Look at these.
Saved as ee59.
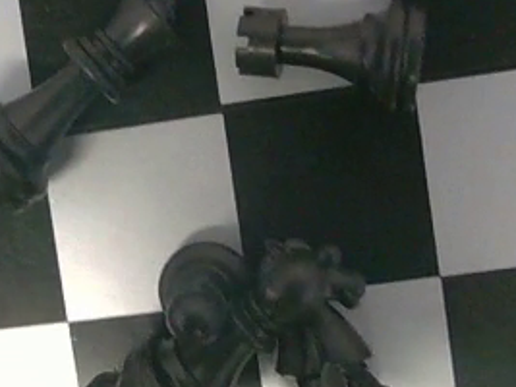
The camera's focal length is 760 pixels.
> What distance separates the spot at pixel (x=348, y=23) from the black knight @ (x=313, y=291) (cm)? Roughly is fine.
Around 4 centimetres
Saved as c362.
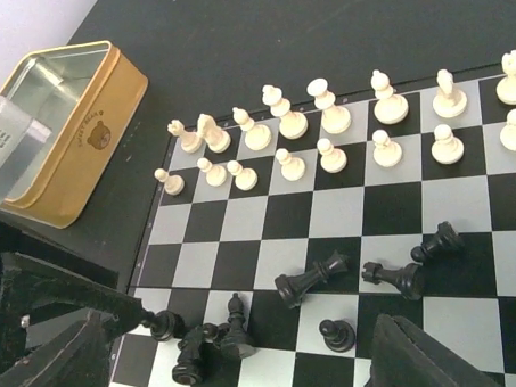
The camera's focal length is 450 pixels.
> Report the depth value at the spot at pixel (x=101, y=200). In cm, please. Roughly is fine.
Around 40 centimetres
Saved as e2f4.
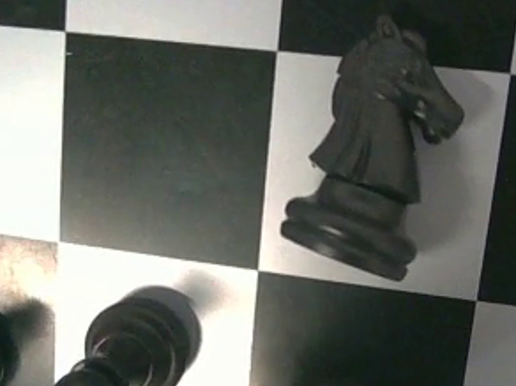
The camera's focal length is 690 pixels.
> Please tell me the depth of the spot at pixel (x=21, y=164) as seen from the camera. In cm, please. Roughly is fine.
Around 11 centimetres
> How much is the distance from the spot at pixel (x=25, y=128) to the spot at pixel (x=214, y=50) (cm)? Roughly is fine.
Around 3 centimetres
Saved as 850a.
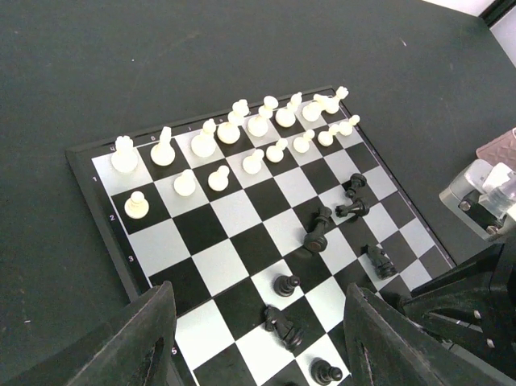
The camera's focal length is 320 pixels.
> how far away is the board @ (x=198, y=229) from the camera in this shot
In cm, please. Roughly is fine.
Around 23 centimetres
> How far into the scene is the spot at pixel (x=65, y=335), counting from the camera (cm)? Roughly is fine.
Around 19 centimetres
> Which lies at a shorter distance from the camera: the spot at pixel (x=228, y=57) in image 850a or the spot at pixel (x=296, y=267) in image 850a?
The spot at pixel (x=296, y=267) in image 850a
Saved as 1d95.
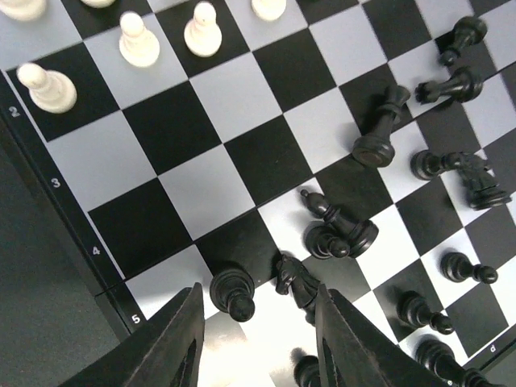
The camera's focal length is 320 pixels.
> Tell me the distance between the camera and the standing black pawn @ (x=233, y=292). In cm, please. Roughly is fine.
Around 13 centimetres
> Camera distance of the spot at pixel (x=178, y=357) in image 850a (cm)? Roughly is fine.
Around 19 centimetres
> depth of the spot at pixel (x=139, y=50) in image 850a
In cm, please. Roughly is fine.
Around 31 centimetres
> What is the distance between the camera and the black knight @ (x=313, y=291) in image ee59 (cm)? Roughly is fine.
Around 11 centimetres
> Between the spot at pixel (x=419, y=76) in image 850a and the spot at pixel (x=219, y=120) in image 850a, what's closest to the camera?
The spot at pixel (x=219, y=120) in image 850a
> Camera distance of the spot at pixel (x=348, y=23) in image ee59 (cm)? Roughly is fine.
Around 11 centimetres
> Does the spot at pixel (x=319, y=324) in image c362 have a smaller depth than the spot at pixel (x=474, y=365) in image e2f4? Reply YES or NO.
NO
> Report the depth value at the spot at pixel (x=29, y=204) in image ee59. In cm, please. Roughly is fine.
Around 13 centimetres
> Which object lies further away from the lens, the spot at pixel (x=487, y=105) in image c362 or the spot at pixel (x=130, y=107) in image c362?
The spot at pixel (x=130, y=107) in image c362
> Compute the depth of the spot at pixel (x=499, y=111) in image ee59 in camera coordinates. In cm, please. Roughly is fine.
Around 12 centimetres
